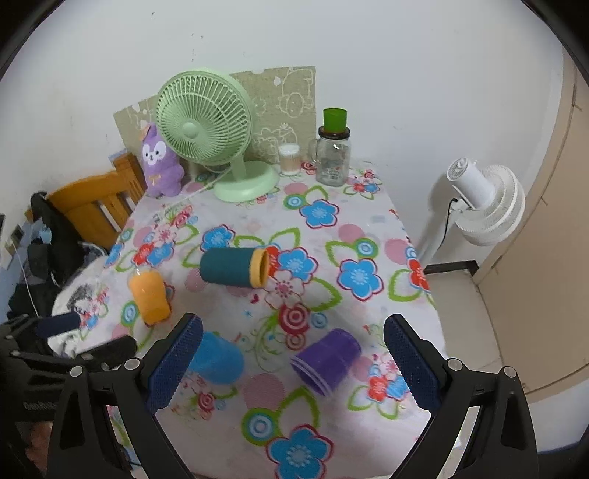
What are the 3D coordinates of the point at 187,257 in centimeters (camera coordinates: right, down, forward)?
(-21.6, 1.1, 43.1)

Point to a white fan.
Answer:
[486,203]

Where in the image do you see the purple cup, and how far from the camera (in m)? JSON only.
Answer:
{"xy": [326, 360], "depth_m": 0.234}

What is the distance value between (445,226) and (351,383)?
627 millimetres

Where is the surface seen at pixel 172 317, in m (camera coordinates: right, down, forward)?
(-0.210, 0.115, 0.346)

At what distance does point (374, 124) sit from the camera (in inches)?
21.33

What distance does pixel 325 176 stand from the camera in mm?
523

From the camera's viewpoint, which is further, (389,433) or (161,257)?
(161,257)

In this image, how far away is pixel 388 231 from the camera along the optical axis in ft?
1.438

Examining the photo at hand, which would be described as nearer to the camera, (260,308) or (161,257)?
(260,308)

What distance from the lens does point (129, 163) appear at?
1.737 feet

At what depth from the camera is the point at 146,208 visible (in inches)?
22.04

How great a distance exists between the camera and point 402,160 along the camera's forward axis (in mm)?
627

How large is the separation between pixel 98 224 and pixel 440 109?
4.460ft

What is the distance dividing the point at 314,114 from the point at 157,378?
2.072ft

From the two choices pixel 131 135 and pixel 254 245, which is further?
pixel 131 135

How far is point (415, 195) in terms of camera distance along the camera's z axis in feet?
2.395

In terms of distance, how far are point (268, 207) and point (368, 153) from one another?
365mm

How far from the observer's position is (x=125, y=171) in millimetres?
545
